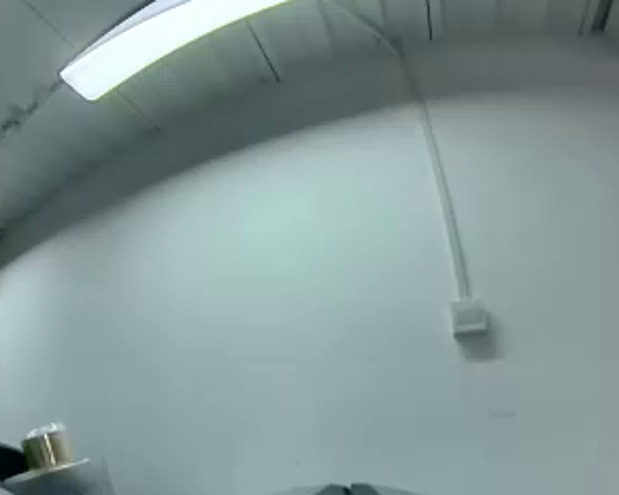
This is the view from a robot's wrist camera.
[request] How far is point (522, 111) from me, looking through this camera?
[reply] From the viewpoint of this photo, point (522, 111) is 41.1 in away.
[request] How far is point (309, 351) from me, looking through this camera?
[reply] From the viewpoint of this photo, point (309, 351) is 35.6 in away.
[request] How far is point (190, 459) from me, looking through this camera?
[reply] From the viewpoint of this photo, point (190, 459) is 34.7 in away.
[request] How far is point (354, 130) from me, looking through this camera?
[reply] From the viewpoint of this photo, point (354, 130) is 48.8 in away.
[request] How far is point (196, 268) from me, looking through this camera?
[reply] From the viewpoint of this photo, point (196, 268) is 47.7 in away.
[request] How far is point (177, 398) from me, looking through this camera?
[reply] From the viewpoint of this photo, point (177, 398) is 39.3 in away.
